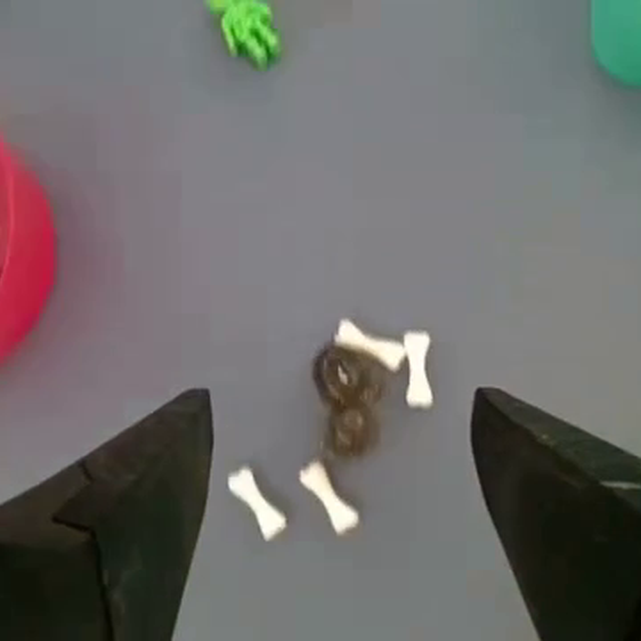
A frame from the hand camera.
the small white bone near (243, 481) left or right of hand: Left.
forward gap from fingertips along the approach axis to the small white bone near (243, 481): 3.0 inches.
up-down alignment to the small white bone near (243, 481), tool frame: 2.7 inches down.
